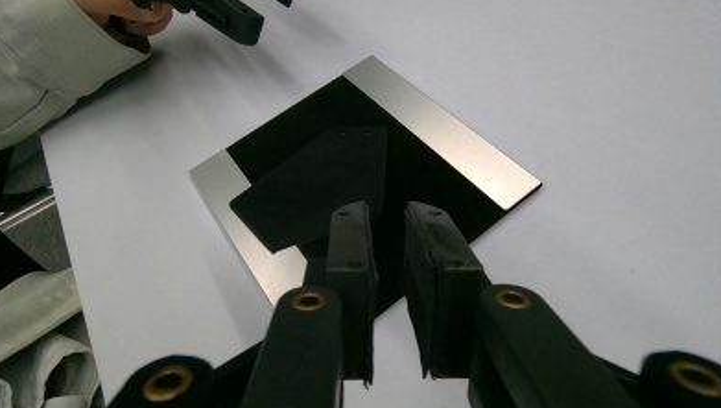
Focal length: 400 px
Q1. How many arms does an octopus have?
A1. An octopus has eight arms.

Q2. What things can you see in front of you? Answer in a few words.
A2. Black and silver square panel, flat dark piece, white table, person's hand and sleeve, gripper jaws

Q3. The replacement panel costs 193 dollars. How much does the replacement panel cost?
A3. The replacement panel costs 193 dollars.

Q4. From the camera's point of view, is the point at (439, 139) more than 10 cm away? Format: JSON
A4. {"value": true}

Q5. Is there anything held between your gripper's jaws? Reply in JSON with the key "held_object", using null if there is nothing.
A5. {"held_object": null}

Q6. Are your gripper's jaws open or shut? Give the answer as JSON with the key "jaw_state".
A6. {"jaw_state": "open"}

